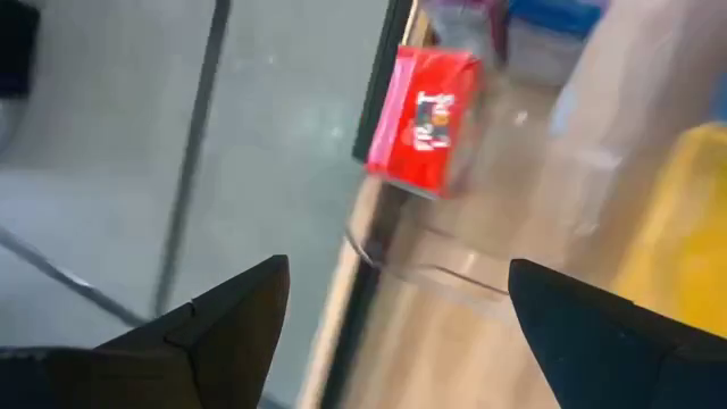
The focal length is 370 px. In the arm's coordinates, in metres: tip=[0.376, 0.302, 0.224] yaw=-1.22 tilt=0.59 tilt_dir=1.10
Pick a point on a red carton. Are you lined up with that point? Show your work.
Red carton: pixel (426, 117)
Spot straight below the gripper: (484, 247)
Error right in the picture ~ -0.007 m
Error up in the picture ~ 0.064 m
Picture right, in the arm's axes = (cos(yaw), sin(yaw)) = (cos(-1.22), sin(-1.22)) = (0.344, -0.939)
Picture up, in the arm's axes = (-sin(yaw), cos(yaw)) = (0.939, 0.344)
Move = error right * picture right + error up * picture up = -0.007 * (0.344, -0.939) + 0.064 * (0.939, 0.344) = (0.058, 0.029) m
New position = tip + move = (0.376, 0.302) + (0.058, 0.029) = (0.434, 0.331) m
Distance to move = sqrt(0.058**2 + 0.029**2) = 0.065 m
Lined up (within 0.02 m)? 0.065 >= 0.02, so no
